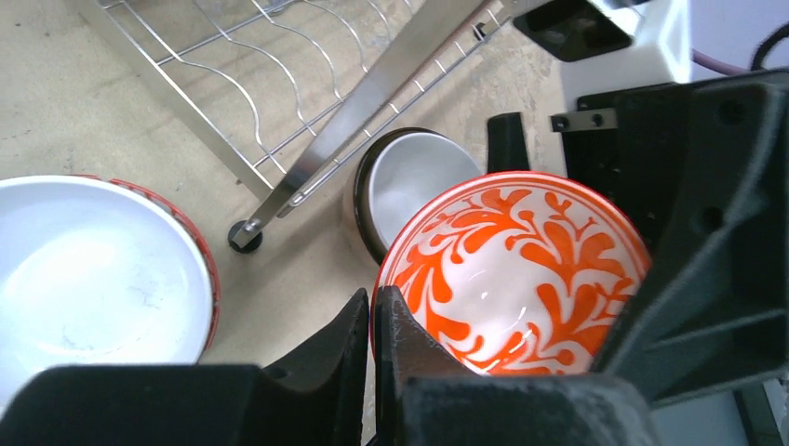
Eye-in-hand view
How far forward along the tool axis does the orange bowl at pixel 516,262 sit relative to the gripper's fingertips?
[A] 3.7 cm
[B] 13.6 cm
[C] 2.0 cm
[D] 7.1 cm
[C]
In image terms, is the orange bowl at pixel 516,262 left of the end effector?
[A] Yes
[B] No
[B]
